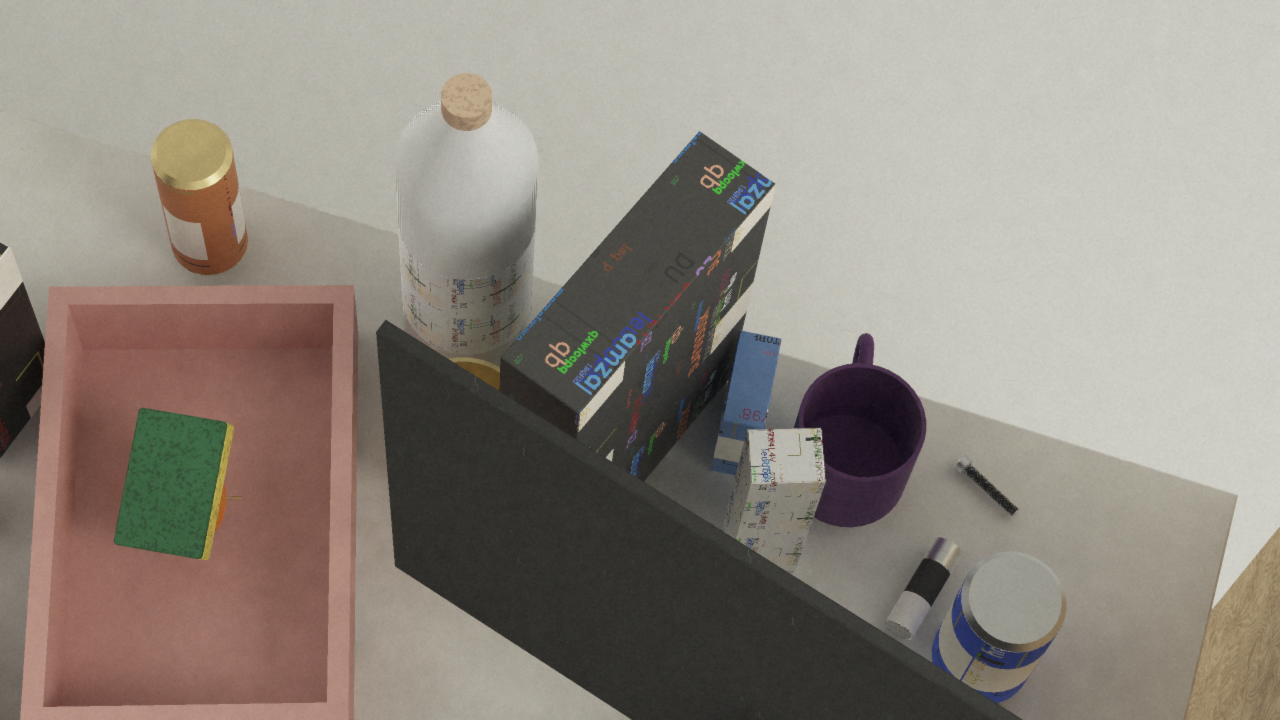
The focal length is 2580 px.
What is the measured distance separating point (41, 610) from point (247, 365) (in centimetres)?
24.1

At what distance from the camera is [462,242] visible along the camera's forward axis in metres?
1.582

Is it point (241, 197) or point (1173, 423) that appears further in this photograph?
point (1173, 423)

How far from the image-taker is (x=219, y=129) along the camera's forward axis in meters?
1.690

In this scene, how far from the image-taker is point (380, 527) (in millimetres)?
1723

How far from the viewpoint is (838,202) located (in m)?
2.582

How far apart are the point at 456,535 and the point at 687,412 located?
1.053 feet

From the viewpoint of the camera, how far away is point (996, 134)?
2.625 metres

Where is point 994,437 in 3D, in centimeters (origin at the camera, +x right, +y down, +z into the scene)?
(24.4, 5.3, 177.7)

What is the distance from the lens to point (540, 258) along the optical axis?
2.536m

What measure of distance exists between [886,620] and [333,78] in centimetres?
111.6

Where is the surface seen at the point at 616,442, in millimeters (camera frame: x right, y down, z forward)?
(-15, 51, 1592)

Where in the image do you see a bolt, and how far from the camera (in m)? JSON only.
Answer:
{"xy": [985, 484], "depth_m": 1.752}

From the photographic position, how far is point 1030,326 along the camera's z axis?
2.538 m

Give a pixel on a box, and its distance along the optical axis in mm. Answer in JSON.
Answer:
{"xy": [649, 313], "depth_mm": 1487}

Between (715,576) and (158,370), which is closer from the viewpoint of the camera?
(715,576)

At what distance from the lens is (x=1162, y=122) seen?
2.642 metres

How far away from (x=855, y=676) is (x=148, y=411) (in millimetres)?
581

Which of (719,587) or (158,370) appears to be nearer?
(719,587)
